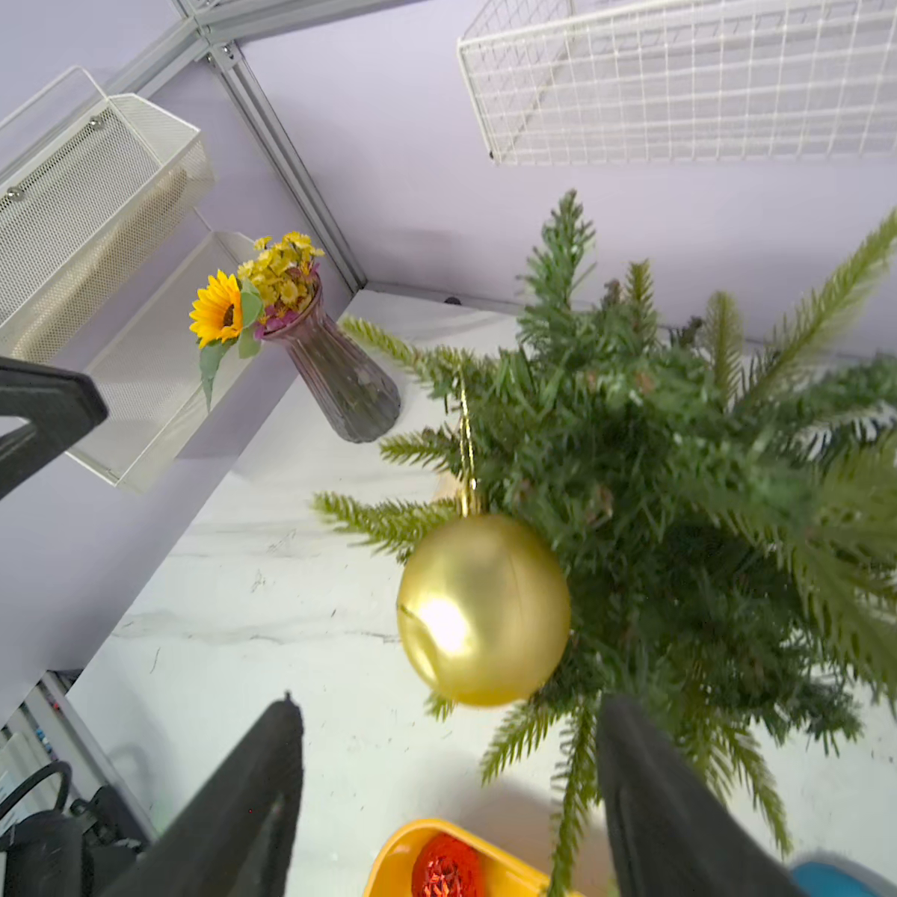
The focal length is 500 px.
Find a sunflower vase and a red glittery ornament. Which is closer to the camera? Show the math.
Sunflower vase: pixel (347, 373), depth ≈ 64.0 cm
Red glittery ornament: pixel (445, 865), depth ≈ 40.0 cm
Compare the depths: 40.0 < 64.0
Answer: red glittery ornament
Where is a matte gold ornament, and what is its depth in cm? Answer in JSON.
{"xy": [482, 608], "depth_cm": 15.0}
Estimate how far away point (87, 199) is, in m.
0.557
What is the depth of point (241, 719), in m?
0.550
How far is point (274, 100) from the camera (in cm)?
69.5
